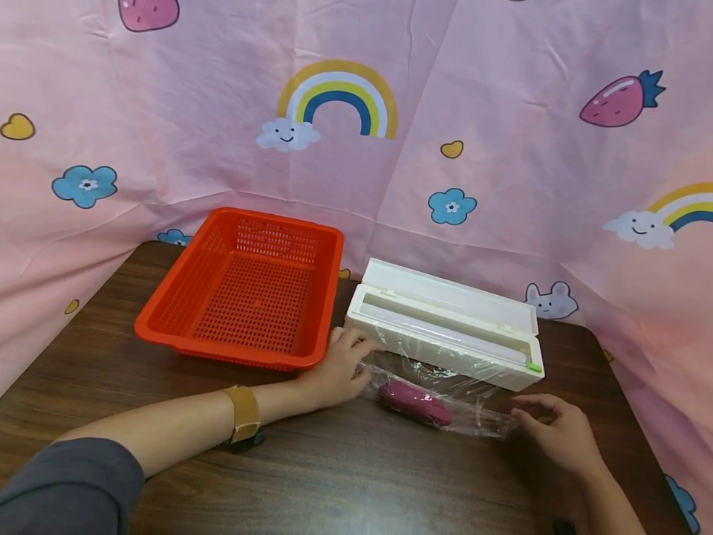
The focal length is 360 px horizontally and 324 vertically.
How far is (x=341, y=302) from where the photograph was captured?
799 millimetres

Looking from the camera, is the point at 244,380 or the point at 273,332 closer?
the point at 244,380

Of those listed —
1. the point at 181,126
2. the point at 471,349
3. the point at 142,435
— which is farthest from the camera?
the point at 471,349

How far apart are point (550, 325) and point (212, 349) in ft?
2.374

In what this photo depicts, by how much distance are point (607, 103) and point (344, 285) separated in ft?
1.802

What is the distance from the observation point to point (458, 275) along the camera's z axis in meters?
0.771

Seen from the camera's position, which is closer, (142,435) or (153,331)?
(142,435)

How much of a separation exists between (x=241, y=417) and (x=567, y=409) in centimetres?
43.6

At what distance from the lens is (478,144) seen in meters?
0.560

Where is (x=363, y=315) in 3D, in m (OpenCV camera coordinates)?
(0.012, 0.092, 0.612)

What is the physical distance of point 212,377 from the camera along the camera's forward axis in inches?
21.28

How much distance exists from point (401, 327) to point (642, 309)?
41.3 cm

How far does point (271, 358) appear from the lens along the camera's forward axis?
493 mm

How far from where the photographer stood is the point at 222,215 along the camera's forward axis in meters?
0.691

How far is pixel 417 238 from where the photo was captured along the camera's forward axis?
71.4 centimetres

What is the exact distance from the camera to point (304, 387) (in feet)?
1.530

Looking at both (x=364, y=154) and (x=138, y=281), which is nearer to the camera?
(x=364, y=154)

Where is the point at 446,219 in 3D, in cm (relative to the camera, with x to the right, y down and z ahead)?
(16.5, -9.7, 66.2)

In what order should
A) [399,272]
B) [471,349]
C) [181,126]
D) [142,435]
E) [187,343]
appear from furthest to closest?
[399,272], [471,349], [181,126], [187,343], [142,435]

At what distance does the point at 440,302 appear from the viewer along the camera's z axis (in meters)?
0.675

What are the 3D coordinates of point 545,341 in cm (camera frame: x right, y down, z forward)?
(42.1, 18.4, 82.0)

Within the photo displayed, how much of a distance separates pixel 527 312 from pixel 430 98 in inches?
18.21

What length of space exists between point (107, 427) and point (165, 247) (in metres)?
0.505
